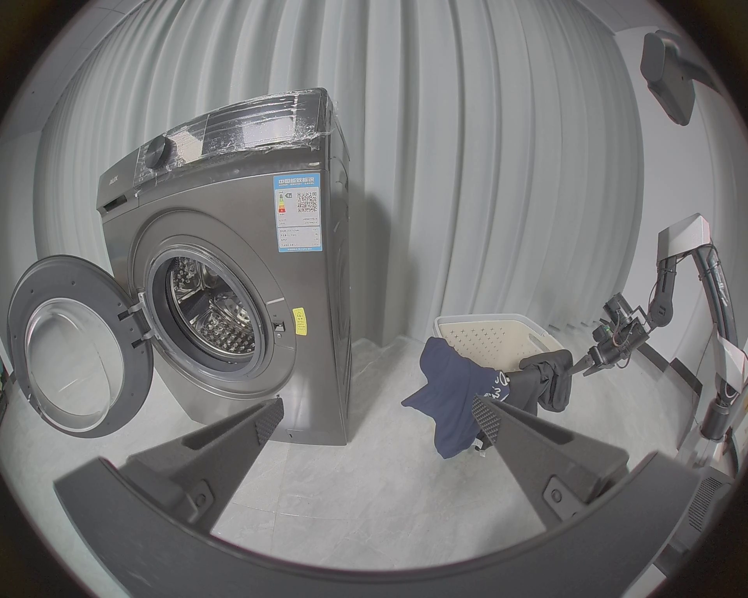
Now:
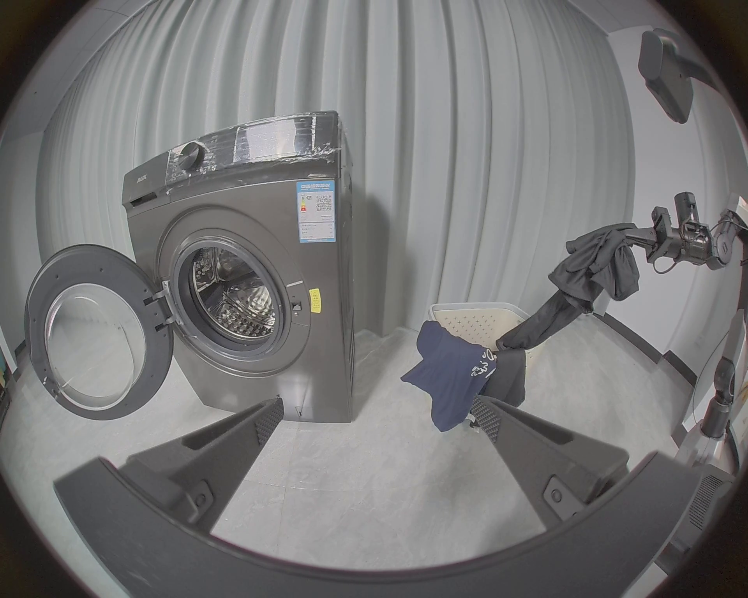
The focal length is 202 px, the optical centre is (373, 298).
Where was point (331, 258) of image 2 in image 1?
[317, 270]
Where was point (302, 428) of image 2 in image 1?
[294, 449]
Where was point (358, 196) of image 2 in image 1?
[356, 194]
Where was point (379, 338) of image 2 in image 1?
[378, 348]
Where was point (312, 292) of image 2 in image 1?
[296, 312]
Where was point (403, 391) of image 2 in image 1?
[404, 408]
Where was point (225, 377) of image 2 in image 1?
[209, 396]
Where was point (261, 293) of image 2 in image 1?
hidden
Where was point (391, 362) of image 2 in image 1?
[391, 375]
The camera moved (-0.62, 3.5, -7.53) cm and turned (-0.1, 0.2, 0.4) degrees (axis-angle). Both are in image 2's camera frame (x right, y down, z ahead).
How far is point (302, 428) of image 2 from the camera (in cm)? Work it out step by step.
Same point in image 1: (294, 449)
Lens distortion: too large to triangulate
Depth ~ 60.9 cm
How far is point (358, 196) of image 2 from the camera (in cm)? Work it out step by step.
Same point in image 1: (356, 194)
Lens distortion: too large to triangulate
Depth ~ 83.4 cm
